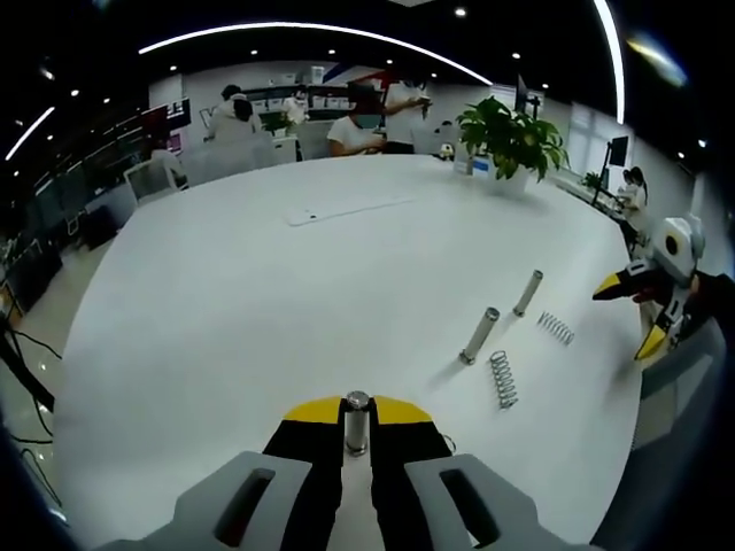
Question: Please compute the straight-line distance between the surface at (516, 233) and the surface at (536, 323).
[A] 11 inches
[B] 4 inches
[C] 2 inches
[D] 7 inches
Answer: [A] 11 inches

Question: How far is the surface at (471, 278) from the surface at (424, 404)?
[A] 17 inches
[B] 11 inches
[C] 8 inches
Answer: [C] 8 inches

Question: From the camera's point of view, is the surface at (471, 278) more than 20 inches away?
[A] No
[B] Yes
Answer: [A] No

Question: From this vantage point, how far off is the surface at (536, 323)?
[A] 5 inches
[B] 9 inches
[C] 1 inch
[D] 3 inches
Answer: [B] 9 inches

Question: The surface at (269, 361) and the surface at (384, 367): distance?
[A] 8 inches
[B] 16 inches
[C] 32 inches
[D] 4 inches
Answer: [D] 4 inches

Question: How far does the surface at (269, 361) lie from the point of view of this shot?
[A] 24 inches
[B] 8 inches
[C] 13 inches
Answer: [B] 8 inches

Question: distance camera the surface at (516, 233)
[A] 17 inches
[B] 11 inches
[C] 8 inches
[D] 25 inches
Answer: [A] 17 inches

